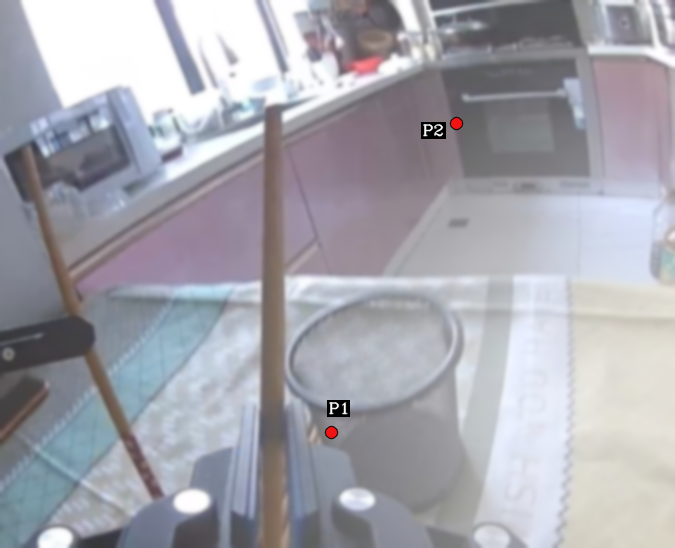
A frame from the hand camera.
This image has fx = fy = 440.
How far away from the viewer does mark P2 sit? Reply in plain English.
Its depth is about 7.5 ft.

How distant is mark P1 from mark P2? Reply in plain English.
~7.9 ft

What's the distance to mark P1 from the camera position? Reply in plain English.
It's roughly 0.6 ft from the lens.

